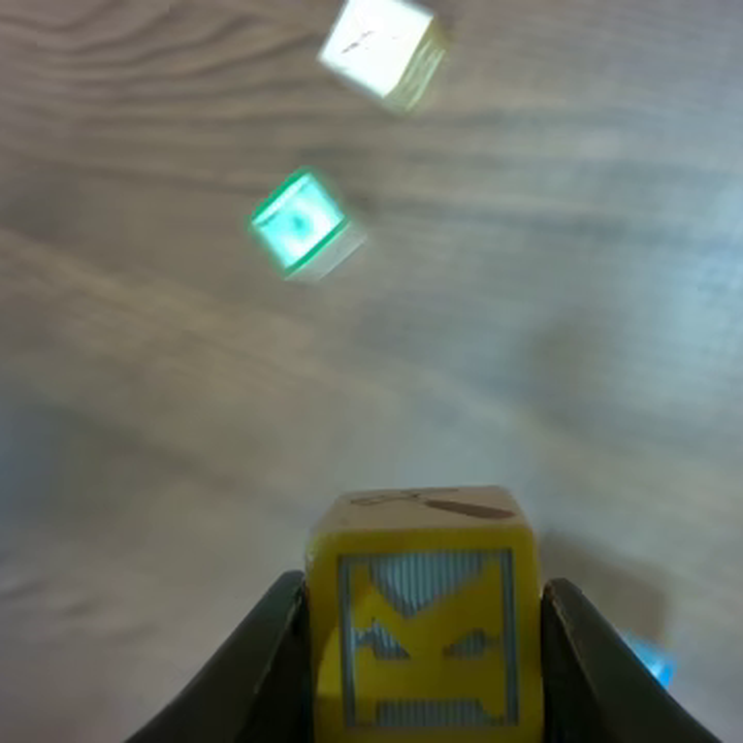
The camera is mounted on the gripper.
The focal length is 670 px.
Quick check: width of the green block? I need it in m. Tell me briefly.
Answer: Maybe 0.032 m.
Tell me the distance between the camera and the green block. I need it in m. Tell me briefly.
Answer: Somewhere near 0.250 m.
